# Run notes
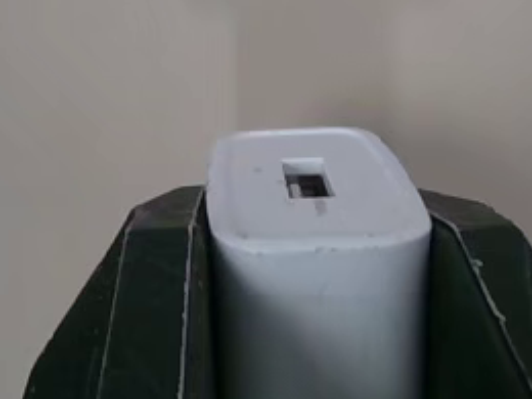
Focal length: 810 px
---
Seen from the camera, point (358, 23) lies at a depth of 6 inches.
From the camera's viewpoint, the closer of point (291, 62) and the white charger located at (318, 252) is the white charger located at (318, 252).
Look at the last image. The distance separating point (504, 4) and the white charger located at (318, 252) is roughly 4 inches.
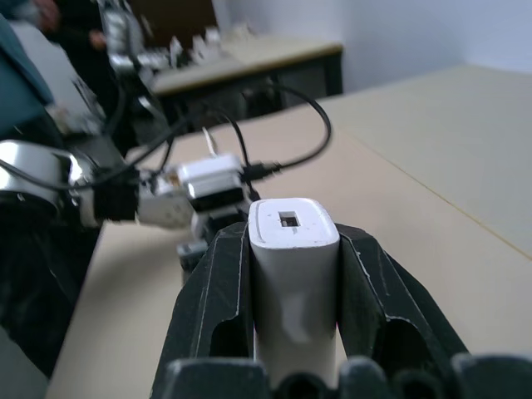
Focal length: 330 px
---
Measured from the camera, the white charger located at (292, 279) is 3 inches away.
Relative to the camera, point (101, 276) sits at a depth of 15 inches.
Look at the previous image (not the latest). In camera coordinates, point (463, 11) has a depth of 6 inches.
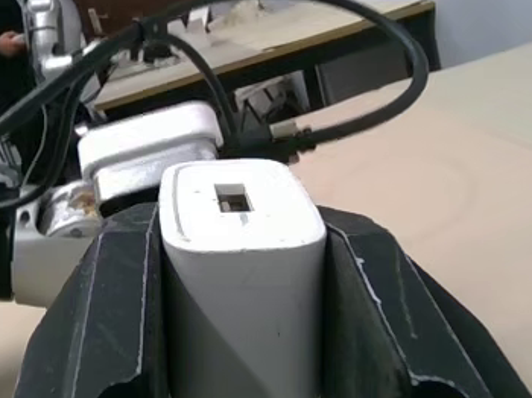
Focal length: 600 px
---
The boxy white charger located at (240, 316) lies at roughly 3 inches from the camera.
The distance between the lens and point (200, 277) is 3 inches.
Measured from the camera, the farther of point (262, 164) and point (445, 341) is point (262, 164).
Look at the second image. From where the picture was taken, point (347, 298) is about 3 inches away.
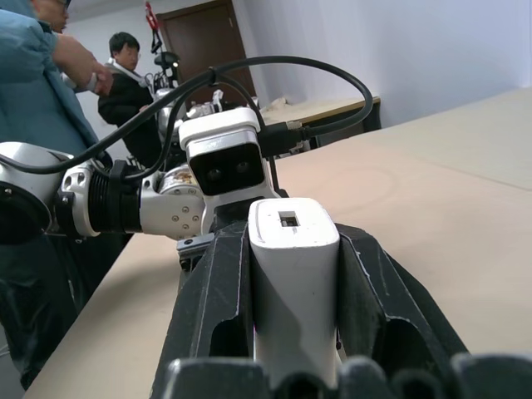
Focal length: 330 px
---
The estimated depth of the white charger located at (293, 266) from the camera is 3 inches.
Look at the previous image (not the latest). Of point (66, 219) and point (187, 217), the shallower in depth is point (187, 217).
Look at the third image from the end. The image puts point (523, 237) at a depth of 13 inches.
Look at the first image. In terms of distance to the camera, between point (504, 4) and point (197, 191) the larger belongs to point (504, 4).
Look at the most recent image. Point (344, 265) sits 3 inches from the camera.
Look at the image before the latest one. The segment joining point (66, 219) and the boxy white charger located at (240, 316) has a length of 9 inches.
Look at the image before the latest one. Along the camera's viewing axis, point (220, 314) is 3 inches out.
